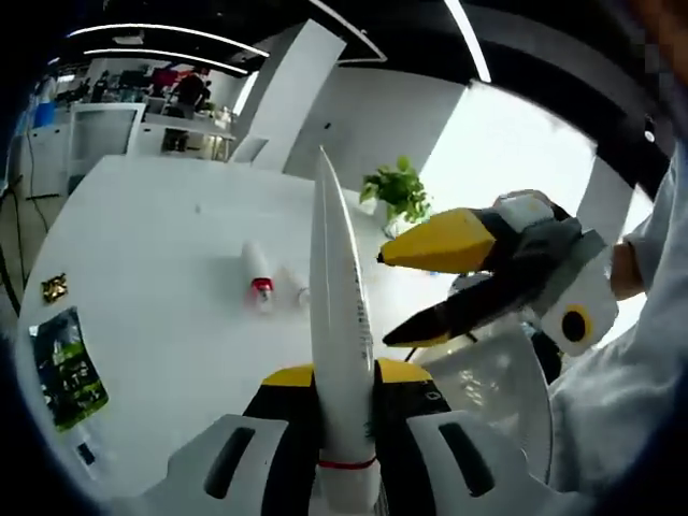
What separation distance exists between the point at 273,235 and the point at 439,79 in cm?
309.6

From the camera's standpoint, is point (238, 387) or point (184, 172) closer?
point (238, 387)

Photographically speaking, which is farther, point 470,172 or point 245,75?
point 245,75

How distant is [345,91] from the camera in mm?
3015

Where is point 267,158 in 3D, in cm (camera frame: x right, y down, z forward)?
(-111.0, -135.4, 277.1)

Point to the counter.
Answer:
[151,269]

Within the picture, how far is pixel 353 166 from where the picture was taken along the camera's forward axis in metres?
3.02

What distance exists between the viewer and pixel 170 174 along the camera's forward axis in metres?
0.60

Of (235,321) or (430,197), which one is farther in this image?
(430,197)

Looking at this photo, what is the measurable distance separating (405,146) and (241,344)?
285.9 cm

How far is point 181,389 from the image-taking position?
0.17 m

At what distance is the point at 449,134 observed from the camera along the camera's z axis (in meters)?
2.24

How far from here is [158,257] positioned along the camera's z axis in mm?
310

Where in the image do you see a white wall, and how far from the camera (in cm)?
[376,118], 274.4 cm

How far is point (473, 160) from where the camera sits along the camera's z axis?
2115mm

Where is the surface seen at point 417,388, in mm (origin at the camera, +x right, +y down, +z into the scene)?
(26, 50, 74)

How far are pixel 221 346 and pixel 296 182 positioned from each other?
1.11 m

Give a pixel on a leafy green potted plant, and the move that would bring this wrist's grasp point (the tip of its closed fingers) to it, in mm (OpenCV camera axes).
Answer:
(398, 191), offset (251, -379, 966)

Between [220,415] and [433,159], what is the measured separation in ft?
9.32

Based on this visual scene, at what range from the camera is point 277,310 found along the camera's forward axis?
0.37 m

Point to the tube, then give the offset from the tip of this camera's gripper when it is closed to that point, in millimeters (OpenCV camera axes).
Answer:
[335, 323], offset (-2, -25, -36)
